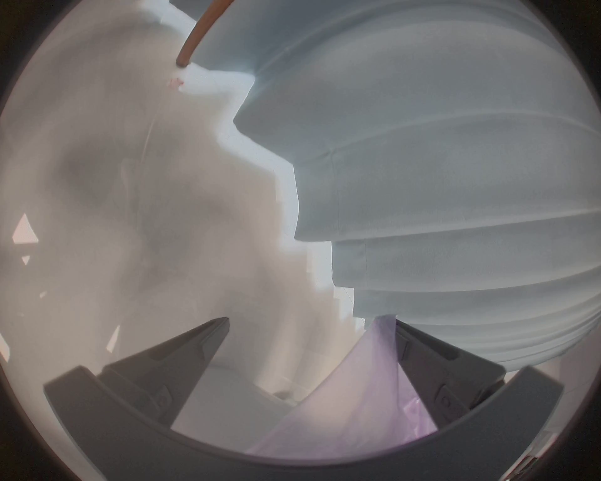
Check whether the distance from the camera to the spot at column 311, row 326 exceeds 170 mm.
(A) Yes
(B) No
A
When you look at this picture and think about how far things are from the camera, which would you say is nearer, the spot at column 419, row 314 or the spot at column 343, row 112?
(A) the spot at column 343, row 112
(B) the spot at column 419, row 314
A
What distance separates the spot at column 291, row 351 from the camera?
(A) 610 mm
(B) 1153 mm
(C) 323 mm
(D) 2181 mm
C
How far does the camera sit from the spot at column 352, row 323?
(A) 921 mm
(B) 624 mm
B
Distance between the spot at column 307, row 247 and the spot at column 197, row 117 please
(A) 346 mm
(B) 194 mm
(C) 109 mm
A
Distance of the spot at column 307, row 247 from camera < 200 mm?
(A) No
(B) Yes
A
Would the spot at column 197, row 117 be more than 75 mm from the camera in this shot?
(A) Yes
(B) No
A
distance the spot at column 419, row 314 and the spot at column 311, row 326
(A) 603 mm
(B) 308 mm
B
